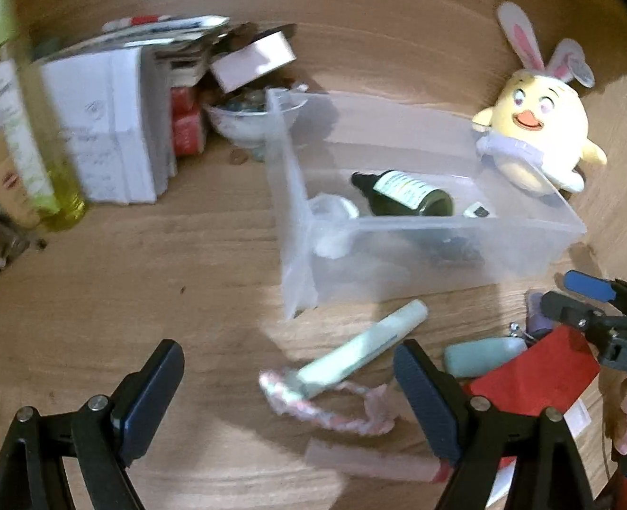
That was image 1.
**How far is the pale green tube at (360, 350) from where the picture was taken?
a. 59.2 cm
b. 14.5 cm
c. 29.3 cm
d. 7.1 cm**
b. 14.5 cm

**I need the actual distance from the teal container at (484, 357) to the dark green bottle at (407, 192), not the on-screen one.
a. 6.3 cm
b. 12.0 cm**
b. 12.0 cm

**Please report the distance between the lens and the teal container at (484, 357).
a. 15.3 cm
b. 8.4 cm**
a. 15.3 cm

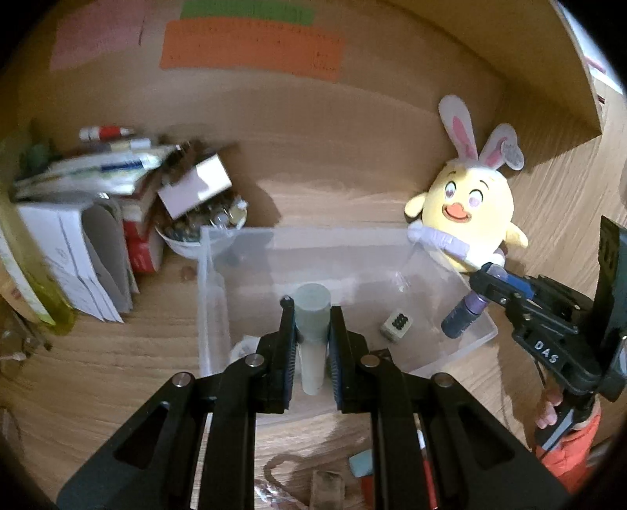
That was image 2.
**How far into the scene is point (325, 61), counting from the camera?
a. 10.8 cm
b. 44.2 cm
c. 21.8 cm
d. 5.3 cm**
c. 21.8 cm

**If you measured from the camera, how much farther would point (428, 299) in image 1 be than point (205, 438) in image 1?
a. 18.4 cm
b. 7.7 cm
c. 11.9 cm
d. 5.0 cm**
b. 7.7 cm

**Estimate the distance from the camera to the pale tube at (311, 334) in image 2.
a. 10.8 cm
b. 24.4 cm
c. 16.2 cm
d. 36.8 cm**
a. 10.8 cm

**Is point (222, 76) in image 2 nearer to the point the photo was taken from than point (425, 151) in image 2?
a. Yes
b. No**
a. Yes

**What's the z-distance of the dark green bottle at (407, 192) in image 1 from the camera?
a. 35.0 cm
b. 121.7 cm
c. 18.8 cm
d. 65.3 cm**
c. 18.8 cm

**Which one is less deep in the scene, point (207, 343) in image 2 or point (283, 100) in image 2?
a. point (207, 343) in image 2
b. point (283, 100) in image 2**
a. point (207, 343) in image 2

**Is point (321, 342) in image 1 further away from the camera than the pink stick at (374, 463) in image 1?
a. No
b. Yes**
b. Yes

